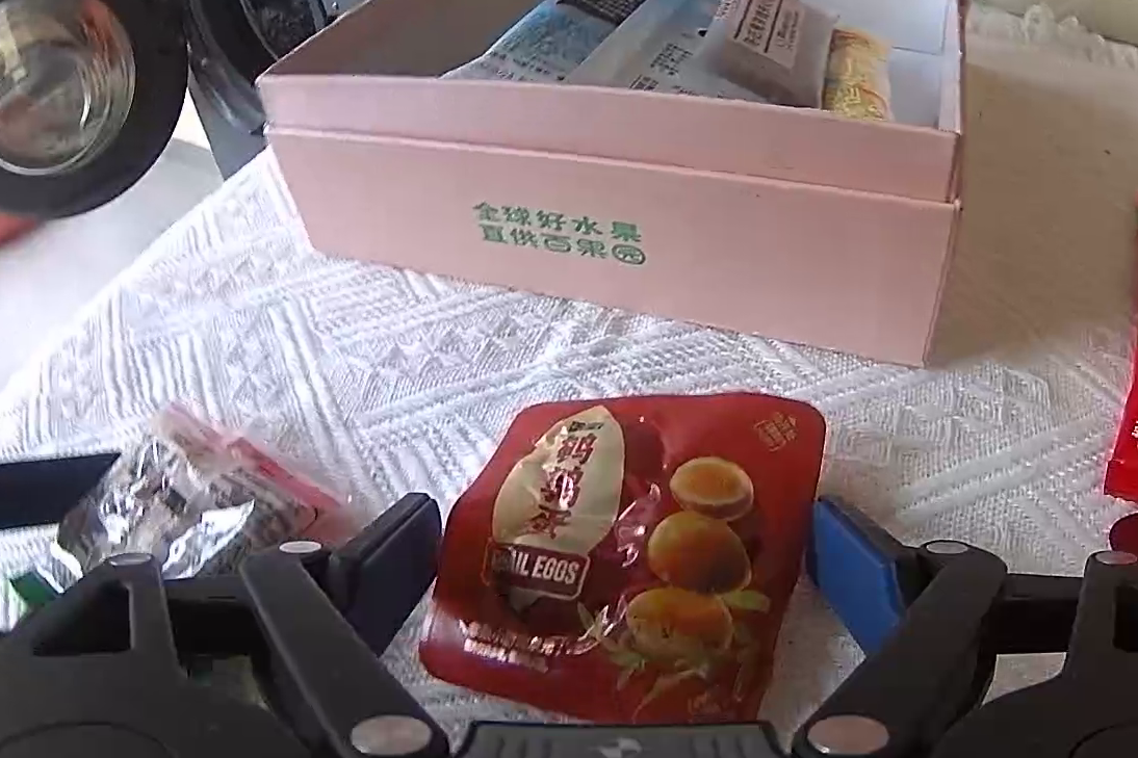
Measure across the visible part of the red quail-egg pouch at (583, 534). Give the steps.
True size ≈ 6.3 cm
Edges: (455, 502), (793, 586)
Apparent size = √((793 - 455)² + (586 - 502)²) = 348 px
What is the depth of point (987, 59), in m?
0.31
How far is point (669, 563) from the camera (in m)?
0.12
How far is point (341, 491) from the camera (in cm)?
17.9
